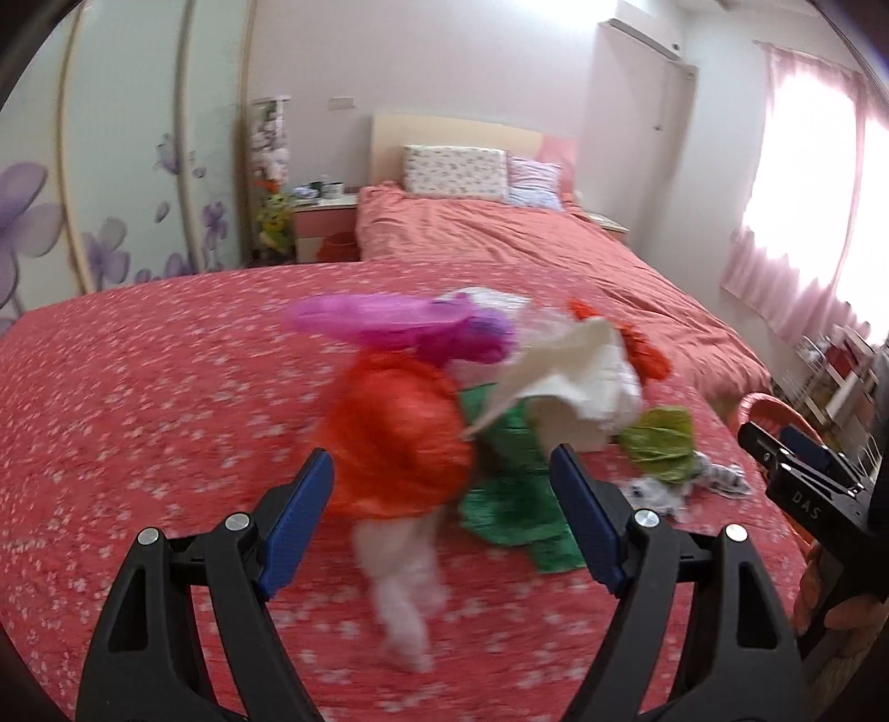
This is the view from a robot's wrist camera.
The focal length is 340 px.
Let's figure out how wide the orange plastic bag at column 390, row 435 is. In cm, please.

7.8 cm

The orange plastic bag at column 390, row 435 or the nightstand at column 325, row 224, farther from camera?

The nightstand

What distance separates the flowered red bedspread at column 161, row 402 from the camera? In cm, please.

22.3 cm

